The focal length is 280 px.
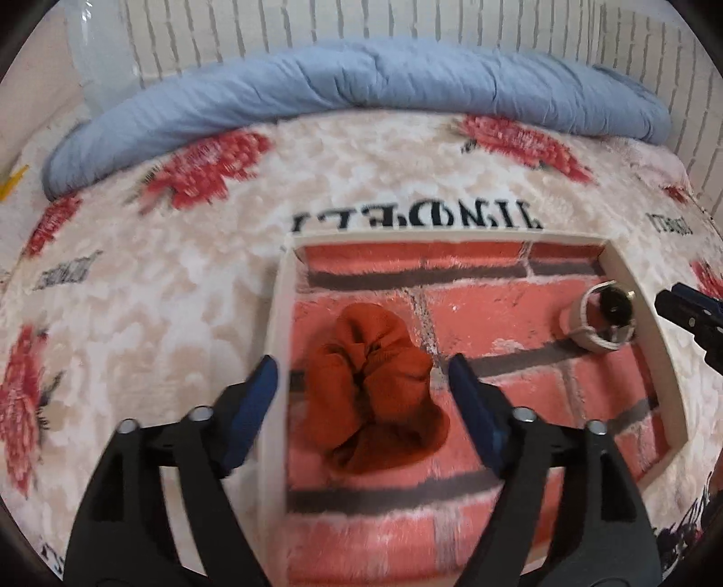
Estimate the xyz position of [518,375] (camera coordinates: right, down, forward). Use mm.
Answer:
(109, 61, 166)

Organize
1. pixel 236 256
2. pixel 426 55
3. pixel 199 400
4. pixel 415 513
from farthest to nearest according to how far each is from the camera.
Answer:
pixel 426 55 → pixel 236 256 → pixel 199 400 → pixel 415 513

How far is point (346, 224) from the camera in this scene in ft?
0.863

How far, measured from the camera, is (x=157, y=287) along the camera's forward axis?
0.221m

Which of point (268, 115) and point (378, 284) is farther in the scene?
point (268, 115)

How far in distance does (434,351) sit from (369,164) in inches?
10.05

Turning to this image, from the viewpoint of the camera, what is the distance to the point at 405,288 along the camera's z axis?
0.213 metres

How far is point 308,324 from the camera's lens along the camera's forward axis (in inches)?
7.64

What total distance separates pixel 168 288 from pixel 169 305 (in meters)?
0.022

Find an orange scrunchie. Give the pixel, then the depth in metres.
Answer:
(374, 393), 0.117 metres

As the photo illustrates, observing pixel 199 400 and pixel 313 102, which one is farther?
pixel 313 102

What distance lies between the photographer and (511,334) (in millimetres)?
186

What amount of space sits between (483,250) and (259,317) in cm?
19.2

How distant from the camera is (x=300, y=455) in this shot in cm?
14.0

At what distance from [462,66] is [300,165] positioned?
43.6 centimetres

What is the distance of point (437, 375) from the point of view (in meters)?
0.170

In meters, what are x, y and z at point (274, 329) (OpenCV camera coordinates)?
(-0.051, 0.024, 0.157)

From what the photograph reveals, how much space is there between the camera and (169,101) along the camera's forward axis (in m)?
0.396
